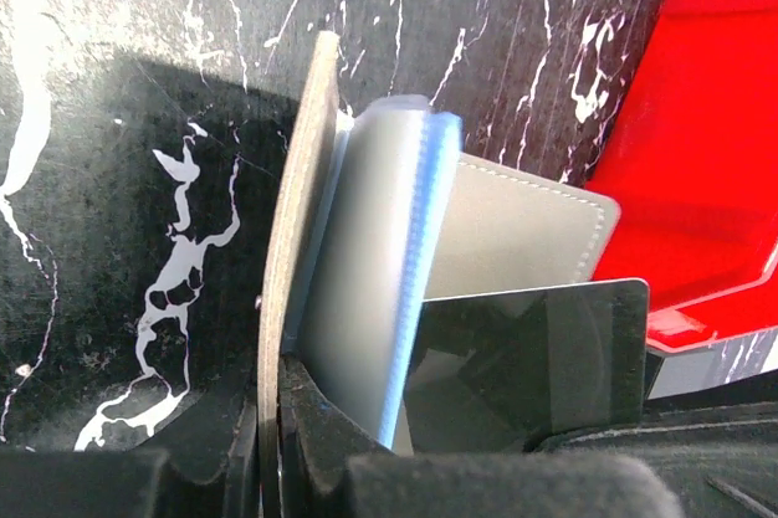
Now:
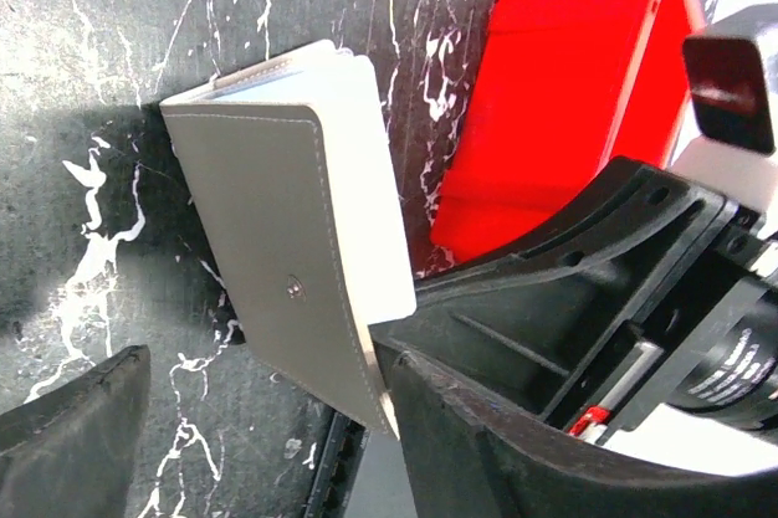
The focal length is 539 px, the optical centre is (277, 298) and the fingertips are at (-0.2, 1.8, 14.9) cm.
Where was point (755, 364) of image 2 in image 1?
out of view
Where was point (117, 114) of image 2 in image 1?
[219, 97]
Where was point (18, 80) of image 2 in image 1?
[108, 50]
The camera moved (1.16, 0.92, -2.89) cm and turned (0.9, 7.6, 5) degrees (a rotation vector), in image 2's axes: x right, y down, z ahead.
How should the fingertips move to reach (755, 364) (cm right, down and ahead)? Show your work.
In image 1: out of view, so can't triangulate
Depth ≈ 18.9 cm
Right of the camera ≈ 17.0 cm
Down from the camera ≈ 2.4 cm
Offset = (right, down, depth) - fingertips = (17.0, 2.4, 18.9) - (-0.2, 1.8, 14.9) = (17.2, 0.6, 4.0) cm
If I closed now, would that point be between the fingertips? no
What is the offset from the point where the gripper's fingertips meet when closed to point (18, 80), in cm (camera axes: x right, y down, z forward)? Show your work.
In image 1: (108, 50)
Lens distortion: small, but the parallax is too slight for a reliable depth
Depth ≈ 14.3 cm
Right of the camera ≈ -7.0 cm
Down from the camera ≈ -5.9 cm
Offset = (right, down, depth) - fingertips = (-7.0, -5.9, 14.3) - (-0.2, 1.8, 14.9) = (-6.8, -7.7, -0.6) cm
If I closed now, would that point be between the fingertips? no
